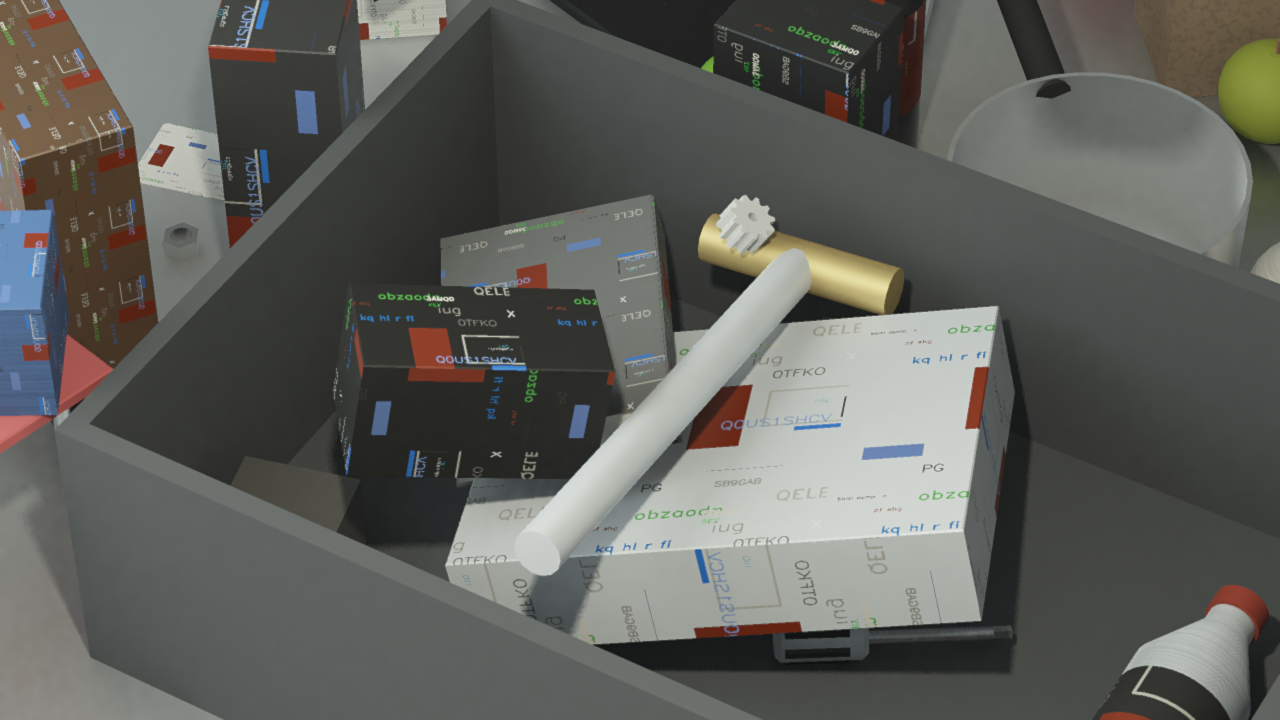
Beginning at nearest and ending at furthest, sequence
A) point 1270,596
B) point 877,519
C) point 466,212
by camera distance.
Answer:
point 877,519
point 1270,596
point 466,212

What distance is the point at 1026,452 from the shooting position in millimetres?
2139

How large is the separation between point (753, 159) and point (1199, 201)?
28.9 centimetres

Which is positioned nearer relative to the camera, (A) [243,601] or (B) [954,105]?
(A) [243,601]

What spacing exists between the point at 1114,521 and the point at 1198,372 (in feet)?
0.346

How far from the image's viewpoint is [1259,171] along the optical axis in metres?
2.309

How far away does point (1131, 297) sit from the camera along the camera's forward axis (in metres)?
2.036

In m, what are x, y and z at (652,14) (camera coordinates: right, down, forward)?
(0.008, -0.213, 2.401)

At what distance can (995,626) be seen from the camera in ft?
6.652

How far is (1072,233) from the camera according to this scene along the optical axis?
6.658ft

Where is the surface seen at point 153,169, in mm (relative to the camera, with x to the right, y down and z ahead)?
(-290, -113, 2315)

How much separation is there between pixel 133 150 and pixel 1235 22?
688mm

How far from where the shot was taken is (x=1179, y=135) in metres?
2.230

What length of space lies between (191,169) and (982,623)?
57.8 centimetres

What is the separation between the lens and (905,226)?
2.092 meters

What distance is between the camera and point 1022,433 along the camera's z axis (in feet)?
7.042

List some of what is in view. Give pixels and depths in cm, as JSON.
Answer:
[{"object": "screwdriver", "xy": [861, 639], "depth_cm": 201.5}]

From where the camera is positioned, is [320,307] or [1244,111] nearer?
[320,307]
